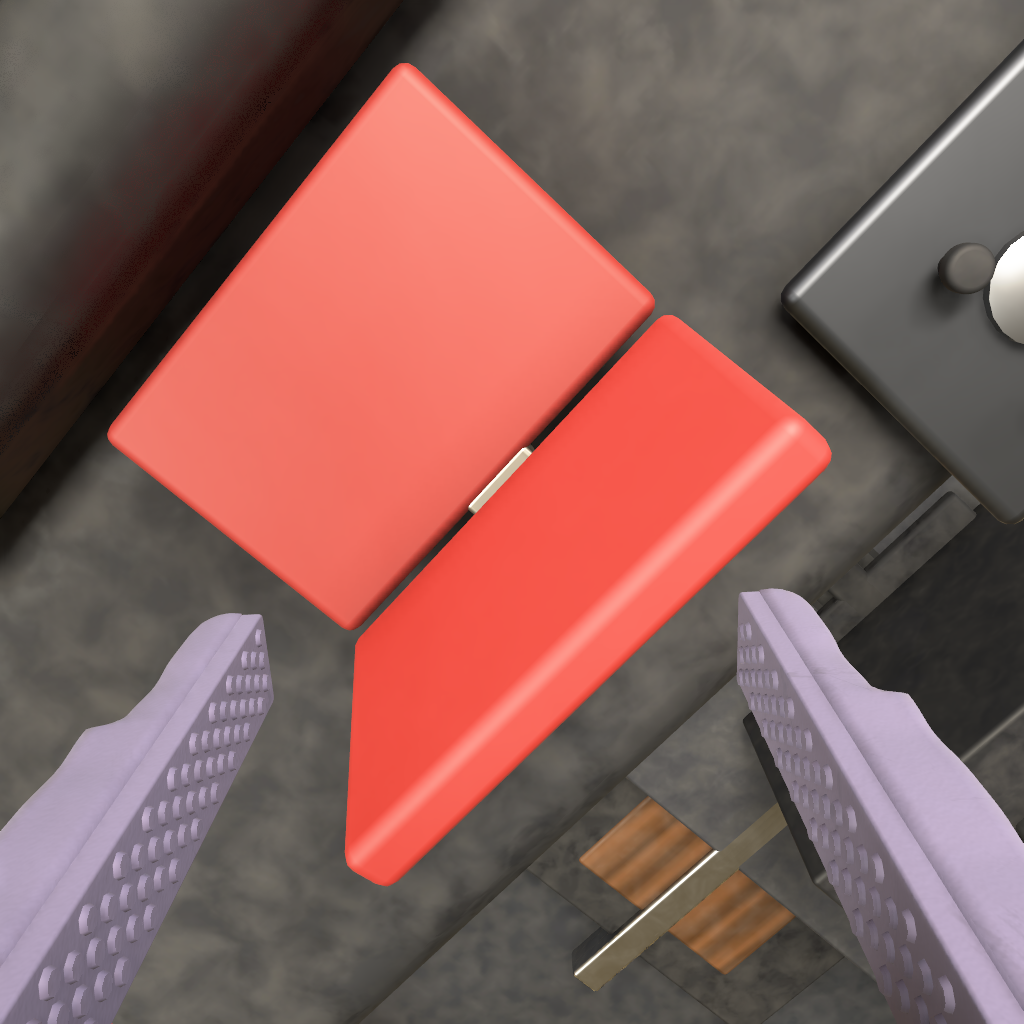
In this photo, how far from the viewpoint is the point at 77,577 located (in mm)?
660

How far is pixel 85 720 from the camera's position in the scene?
693 mm

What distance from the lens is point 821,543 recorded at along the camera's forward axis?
0.65 m

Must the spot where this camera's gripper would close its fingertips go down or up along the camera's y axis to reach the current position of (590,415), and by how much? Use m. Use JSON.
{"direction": "up", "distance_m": 0.072}

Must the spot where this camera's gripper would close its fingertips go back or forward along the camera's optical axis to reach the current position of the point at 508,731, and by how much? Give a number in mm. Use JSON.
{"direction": "forward", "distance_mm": 212}

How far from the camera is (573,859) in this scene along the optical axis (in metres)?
1.63

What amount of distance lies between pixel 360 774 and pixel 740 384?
0.787 ft

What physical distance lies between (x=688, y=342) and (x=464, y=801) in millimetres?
230

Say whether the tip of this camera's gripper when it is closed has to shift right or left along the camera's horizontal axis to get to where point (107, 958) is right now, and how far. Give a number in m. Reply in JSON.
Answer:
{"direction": "left", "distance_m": 0.041}

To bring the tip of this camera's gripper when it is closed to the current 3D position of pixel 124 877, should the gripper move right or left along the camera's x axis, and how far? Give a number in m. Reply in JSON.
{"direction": "left", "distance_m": 0.041}

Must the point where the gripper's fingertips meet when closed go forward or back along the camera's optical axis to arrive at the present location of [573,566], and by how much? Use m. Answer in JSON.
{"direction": "forward", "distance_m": 0.233}

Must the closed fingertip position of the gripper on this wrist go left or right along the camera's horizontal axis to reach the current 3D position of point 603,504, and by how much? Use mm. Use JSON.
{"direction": "right", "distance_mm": 41}

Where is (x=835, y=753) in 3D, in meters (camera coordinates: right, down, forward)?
(0.038, 0.029, 0.114)

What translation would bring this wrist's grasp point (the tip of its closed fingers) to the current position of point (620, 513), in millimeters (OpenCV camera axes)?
(47, -23, 229)

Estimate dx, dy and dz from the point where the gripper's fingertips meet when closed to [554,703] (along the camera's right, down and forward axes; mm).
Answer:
(18, 52, 209)

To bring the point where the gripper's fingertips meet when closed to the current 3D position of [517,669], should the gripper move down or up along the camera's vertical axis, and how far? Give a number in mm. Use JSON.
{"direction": "down", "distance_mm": 39}

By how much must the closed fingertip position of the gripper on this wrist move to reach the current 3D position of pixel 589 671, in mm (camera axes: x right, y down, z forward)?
(32, 39, 205)

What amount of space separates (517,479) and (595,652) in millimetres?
162

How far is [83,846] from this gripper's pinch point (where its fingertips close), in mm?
78

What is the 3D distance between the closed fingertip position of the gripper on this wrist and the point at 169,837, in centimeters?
6.5
